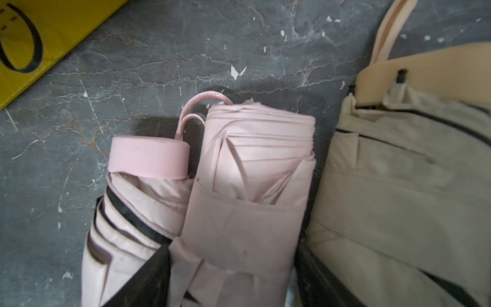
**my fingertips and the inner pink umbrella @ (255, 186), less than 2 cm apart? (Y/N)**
N

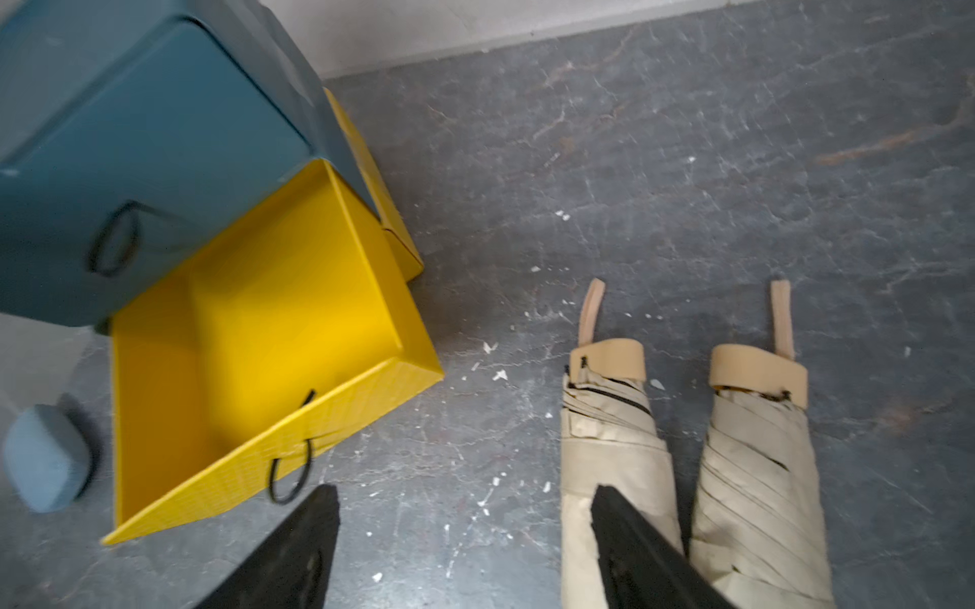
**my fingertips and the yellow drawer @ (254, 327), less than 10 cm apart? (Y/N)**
N

